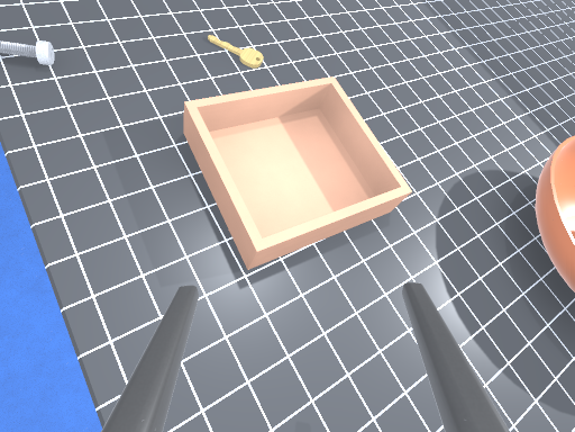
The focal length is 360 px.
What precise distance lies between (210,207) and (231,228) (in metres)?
0.023

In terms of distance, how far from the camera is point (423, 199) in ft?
0.951

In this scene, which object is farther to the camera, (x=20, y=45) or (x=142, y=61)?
(x=142, y=61)

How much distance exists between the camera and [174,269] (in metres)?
0.211

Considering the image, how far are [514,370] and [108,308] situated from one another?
0.260 meters

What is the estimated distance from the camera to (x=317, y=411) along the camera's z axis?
19.6 cm

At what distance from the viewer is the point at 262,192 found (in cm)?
24.8

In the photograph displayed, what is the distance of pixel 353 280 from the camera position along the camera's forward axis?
239 millimetres

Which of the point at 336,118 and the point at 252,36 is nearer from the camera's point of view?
the point at 336,118

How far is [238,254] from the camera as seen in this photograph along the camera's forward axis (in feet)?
0.741

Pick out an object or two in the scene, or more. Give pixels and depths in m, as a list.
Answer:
- bolt (37, 52): 0.240 m
- key (244, 54): 0.307 m
- tray (290, 165): 0.265 m

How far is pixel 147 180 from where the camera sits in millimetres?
233

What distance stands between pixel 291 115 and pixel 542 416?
0.272 metres

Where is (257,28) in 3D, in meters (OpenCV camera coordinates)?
(-0.028, -0.174, 0.333)

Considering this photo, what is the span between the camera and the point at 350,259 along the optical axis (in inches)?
9.69

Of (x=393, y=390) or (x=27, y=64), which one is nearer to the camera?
(x=393, y=390)

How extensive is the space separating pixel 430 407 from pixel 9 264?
3.384 feet

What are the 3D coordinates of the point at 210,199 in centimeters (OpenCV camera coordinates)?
(-5.1, -1.1, 23.8)
